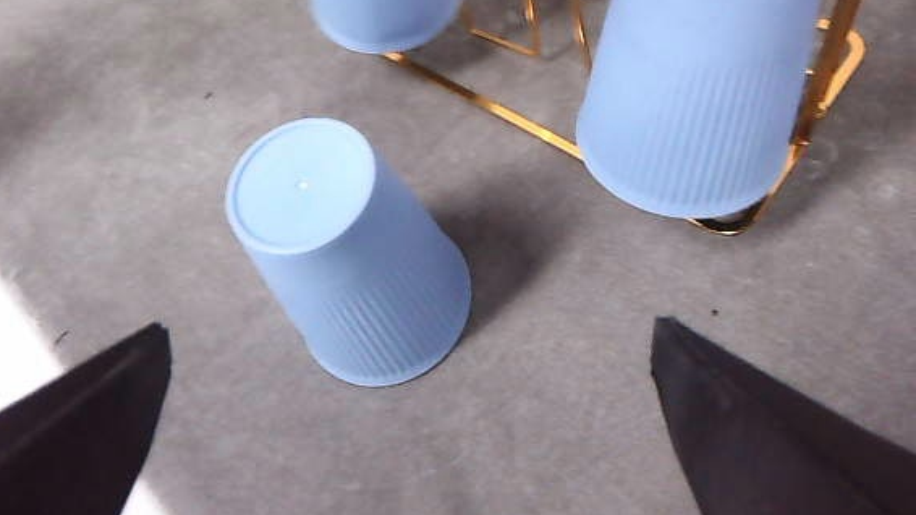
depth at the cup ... 10in
